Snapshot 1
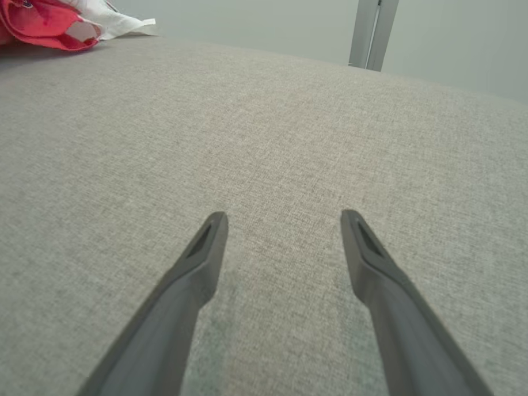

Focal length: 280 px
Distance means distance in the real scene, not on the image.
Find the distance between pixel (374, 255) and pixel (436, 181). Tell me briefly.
I get 10.8 cm.
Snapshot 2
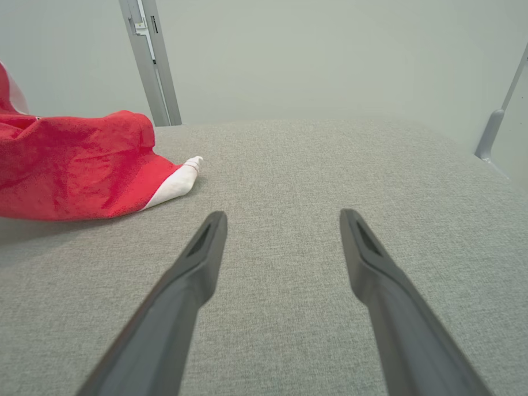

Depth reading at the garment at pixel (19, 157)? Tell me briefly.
It's roughly 21.2 cm from the lens.
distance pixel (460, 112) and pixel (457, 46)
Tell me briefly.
Roughly 19.3 cm.
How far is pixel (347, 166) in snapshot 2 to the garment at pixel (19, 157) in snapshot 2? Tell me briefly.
They're about 30.3 cm apart.
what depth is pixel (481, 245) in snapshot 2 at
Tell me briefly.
That's 23.0 cm.
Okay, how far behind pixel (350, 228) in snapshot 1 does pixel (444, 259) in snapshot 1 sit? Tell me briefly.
About 3.3 cm.
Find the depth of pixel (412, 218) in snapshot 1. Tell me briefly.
Roughly 14.3 cm from the viewpoint.
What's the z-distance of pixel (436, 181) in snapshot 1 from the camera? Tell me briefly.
16.1 cm, roughly.
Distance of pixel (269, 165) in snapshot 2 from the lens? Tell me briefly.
Close to 33.1 cm.
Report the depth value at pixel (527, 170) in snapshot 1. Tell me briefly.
The depth is 16.9 cm.
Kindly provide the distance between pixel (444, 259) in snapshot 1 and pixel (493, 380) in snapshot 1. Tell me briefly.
Around 4.8 cm.
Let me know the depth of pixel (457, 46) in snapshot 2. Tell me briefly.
71.2 cm from the camera.
